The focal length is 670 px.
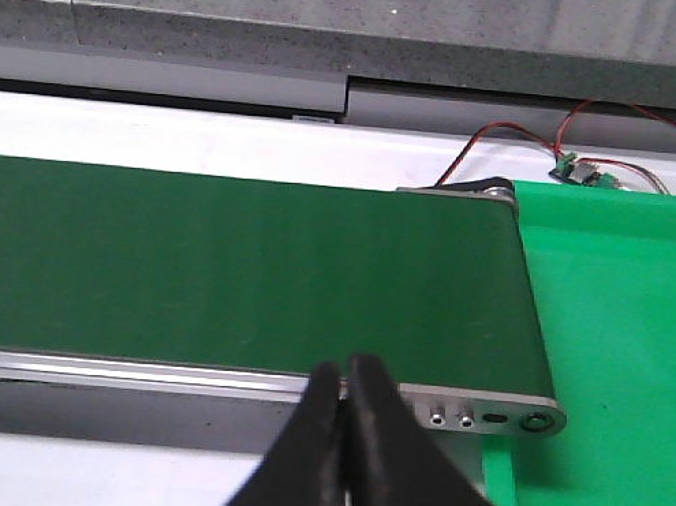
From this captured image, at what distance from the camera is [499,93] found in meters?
0.565

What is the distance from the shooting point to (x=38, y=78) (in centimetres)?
59.2

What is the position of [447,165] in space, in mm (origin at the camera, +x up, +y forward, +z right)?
(73, 552, 91)

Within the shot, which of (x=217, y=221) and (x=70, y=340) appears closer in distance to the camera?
(x=70, y=340)

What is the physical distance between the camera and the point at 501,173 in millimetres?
546

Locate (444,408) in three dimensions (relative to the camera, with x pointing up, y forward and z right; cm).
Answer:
(-7.2, 31.4, 5.0)

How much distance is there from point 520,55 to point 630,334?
0.233 metres

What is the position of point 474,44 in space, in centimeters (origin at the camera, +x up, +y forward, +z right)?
(16.5, 52.2, 10.8)

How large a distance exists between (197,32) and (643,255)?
1.257 ft

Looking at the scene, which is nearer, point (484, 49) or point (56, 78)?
point (484, 49)

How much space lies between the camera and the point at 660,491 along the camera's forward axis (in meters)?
0.348

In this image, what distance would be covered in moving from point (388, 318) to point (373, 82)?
0.950ft

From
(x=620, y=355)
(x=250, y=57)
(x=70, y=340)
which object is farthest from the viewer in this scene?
(x=250, y=57)

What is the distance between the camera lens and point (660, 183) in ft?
1.752

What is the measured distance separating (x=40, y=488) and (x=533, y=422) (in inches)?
9.54

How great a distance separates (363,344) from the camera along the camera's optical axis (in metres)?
0.332

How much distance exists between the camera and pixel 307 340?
333 millimetres

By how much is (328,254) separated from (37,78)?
1.213 feet

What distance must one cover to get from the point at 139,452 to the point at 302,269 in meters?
0.127

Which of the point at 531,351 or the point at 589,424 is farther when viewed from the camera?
the point at 589,424

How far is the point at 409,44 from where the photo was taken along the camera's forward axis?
0.526 metres

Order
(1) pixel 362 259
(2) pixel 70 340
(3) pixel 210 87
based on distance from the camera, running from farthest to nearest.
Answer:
(3) pixel 210 87 > (1) pixel 362 259 > (2) pixel 70 340

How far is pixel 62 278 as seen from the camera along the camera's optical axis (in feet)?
1.151
